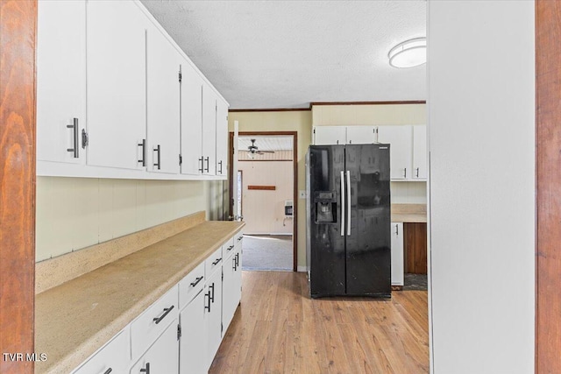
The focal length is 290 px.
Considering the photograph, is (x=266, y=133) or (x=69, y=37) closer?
(x=69, y=37)

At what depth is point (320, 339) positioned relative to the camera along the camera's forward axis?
2465 millimetres

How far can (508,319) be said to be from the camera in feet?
2.02

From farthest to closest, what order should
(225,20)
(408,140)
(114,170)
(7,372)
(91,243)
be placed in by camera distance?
(408,140)
(225,20)
(91,243)
(114,170)
(7,372)

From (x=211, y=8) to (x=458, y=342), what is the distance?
2.16m

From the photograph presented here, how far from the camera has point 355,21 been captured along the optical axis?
204 centimetres

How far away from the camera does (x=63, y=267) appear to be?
51.8 inches

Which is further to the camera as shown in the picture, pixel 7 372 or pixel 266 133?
pixel 266 133

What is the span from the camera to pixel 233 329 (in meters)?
2.60

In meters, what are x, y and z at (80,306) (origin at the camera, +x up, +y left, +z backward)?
(-0.44, 0.74, -1.07)

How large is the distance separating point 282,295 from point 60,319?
270 cm

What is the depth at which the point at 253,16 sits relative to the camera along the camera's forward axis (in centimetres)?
197

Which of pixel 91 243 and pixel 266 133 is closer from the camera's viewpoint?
pixel 91 243

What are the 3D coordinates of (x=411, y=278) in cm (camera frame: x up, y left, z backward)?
(-126, -181, -397)

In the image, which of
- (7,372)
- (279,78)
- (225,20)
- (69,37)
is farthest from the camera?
(279,78)

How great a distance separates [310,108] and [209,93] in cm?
200

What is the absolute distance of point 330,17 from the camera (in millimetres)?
1993

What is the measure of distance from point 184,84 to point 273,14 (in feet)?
2.55

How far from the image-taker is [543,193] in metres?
0.52

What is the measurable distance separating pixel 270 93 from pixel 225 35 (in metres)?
1.40

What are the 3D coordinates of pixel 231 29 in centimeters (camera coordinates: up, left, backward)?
(117, 36, -214)

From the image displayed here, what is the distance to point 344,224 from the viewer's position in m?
3.21

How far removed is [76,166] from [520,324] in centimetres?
134
